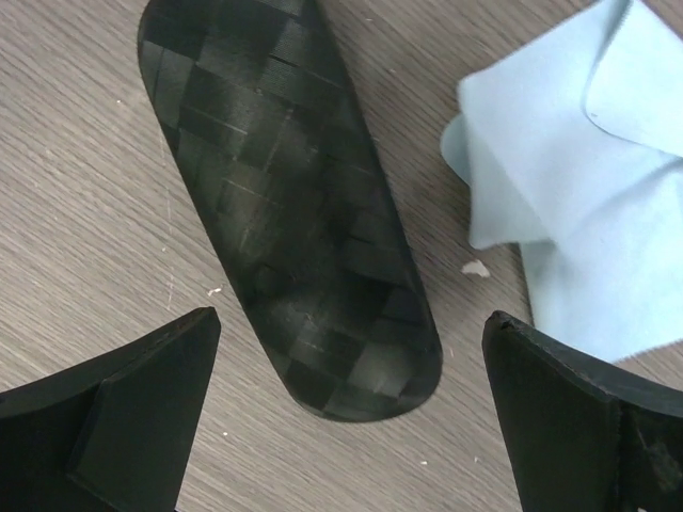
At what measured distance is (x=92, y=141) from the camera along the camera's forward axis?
6.92 inches

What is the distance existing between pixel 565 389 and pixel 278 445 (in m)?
0.157

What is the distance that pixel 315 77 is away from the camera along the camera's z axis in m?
0.125

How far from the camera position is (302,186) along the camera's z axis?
13.3 centimetres

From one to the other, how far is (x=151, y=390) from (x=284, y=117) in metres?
0.077

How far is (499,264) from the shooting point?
0.176 meters

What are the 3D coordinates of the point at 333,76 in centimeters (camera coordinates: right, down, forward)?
(-0.2, -4.9, 12.6)

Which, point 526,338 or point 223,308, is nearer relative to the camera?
point 526,338

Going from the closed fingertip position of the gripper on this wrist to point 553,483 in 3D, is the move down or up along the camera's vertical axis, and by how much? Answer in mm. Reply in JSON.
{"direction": "down", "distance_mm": 28}

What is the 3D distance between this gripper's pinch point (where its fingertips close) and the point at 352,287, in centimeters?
1.3

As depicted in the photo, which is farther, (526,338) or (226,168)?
(226,168)

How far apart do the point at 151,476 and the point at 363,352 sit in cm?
7.1

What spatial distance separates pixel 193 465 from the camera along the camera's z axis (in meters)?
0.223

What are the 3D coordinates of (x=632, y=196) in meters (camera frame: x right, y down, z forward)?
(0.102, -0.021, 0.158)

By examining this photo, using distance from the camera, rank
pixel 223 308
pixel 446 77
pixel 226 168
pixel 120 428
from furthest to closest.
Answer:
pixel 223 308
pixel 446 77
pixel 226 168
pixel 120 428

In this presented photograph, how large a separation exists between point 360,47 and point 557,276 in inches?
4.05

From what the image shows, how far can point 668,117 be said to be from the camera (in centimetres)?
14.9

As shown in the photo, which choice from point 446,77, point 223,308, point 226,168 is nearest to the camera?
point 226,168

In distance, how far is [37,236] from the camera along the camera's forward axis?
7.51 inches

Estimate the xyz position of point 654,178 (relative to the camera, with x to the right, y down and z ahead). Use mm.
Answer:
(110, -27, 157)

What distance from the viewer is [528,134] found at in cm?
15.1

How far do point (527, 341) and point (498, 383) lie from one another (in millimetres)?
26

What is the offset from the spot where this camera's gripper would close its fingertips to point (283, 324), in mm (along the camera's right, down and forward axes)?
(-21, 3, 4)

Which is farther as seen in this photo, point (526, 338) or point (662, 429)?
point (526, 338)

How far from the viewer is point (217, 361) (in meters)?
0.202

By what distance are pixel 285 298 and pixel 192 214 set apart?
0.060 m

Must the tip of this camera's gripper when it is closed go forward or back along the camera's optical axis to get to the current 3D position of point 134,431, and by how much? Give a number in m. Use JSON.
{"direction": "back", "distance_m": 0.053}
